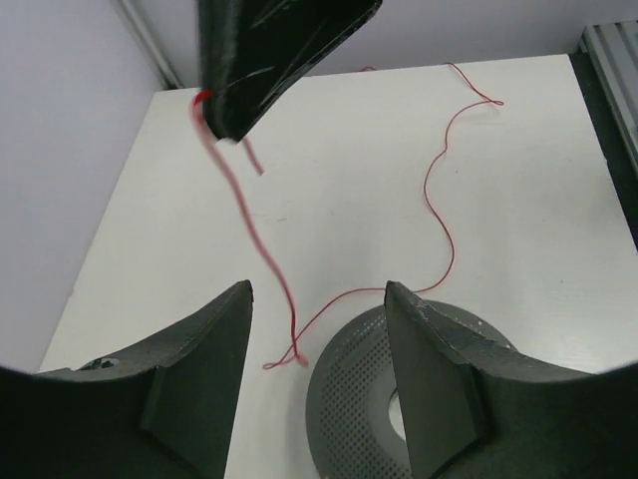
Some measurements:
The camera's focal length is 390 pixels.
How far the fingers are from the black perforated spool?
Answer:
0.230 m
